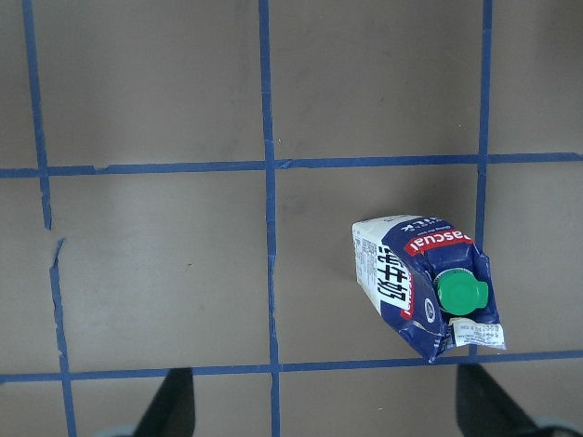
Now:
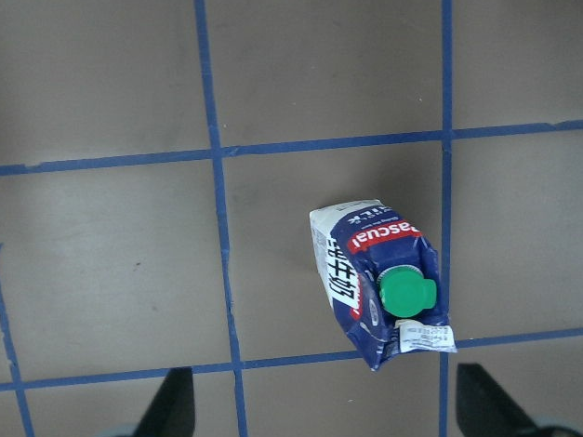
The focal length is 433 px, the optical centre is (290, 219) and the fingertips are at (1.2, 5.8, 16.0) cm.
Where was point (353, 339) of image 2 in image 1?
[406, 337]
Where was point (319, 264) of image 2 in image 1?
[363, 272]
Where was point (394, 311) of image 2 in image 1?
[450, 309]
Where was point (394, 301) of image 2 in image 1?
[450, 300]
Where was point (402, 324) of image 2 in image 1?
[455, 321]
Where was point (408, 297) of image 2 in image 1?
[463, 296]
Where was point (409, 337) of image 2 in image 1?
[463, 333]
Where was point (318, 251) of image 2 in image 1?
[363, 259]
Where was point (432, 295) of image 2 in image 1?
[485, 295]
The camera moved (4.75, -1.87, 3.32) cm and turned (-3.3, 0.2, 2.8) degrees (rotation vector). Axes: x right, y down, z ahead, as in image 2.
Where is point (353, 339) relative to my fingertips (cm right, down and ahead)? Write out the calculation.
Match in image 1: (406, 337)
Lens distortion: small
Without the rotation = (406, 337) rotated by (3.3, -0.2, -2.8) degrees = (408, 305)
Disparity in x = 408 - 353 = 55 px
Pixels from centre = 408 - 290 = 118 px
Depth = (focal length * move right - pixels from centre * move ahead) / disparity = (433 * 4.75 - 118 * 3.32) / 55 = (2056.75 - 391.76) / 55 = 1664.99 / 55 = 30.3 cm
Right of the camera = (x - centre x) * depth / focal length = (353 - 290) * 30.3 / 433 = 4.4 cm
Down from the camera = (y - centre y) * depth / focal length = (339 - 219) * 30.3 / 433 = 8.4 cm
From the fingertips = (right, down, depth) - fingertips = (4.4, 8.4, 30.3) - (1.2, 5.8, 16.0) = (3.2, 2.6, 14.3) cm
Is that point where the fingertips would close? no
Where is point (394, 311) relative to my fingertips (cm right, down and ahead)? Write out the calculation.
Match in image 1: (450, 309)
Lens distortion: small
Without the rotation = (450, 309) rotated by (3.3, -0.2, -2.8) degrees = (450, 275)
Disparity in x = 450 - 394 = 56 px
Pixels from centre = 450 - 290 = 160 px
Depth = (focal length * move right - pixels from centre * move ahead) / disparity = (433 * 4.75 - 160 * 3.32) / 56 = (2056.75 - 531.2) / 56 = 1525.55 / 56 = 27.2 cm
Right of the camera = (x - centre x) * depth / focal length = (394 - 290) * 27.2 / 433 = 6.5 cm
Down from the camera = (y - centre y) * depth / focal length = (311 - 219) * 27.2 / 433 = 5.8 cm
From the fingertips = (right, down, depth) - fingertips = (6.5, 5.8, 27.2) - (1.2, 5.8, 16.0) = (5.3, 0.0, 11.2) cm
Is that point where the fingertips would close? no
